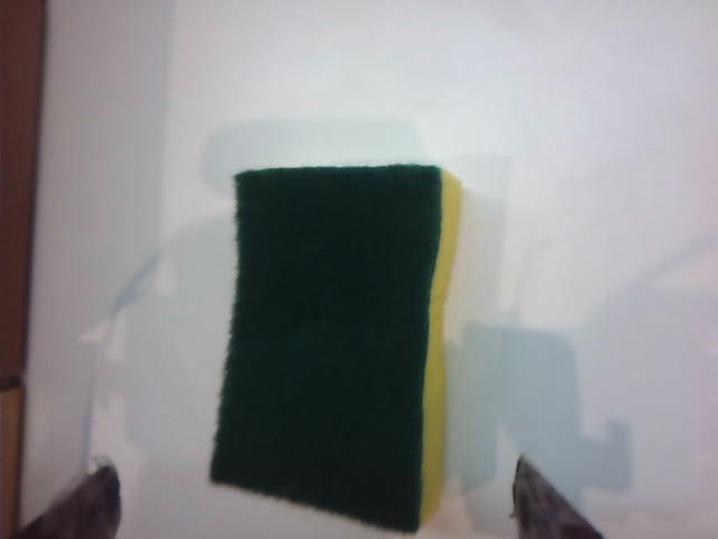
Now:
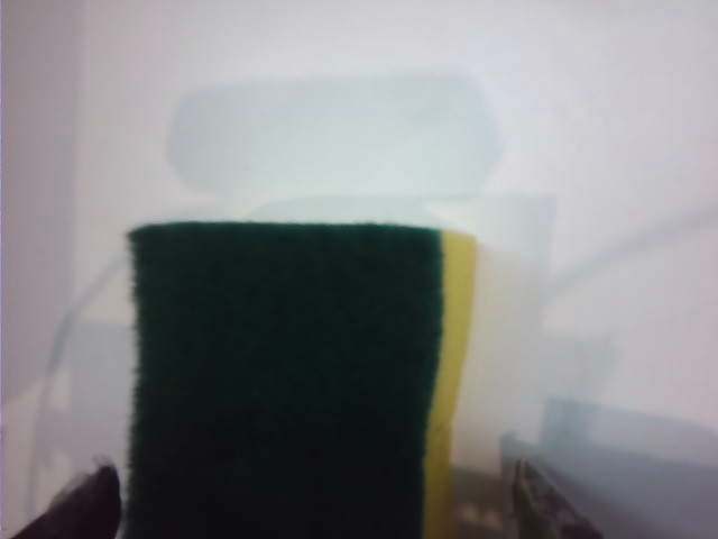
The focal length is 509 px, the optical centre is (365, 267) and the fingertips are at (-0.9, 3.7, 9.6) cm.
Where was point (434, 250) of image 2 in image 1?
[437, 180]
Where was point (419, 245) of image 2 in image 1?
[427, 177]
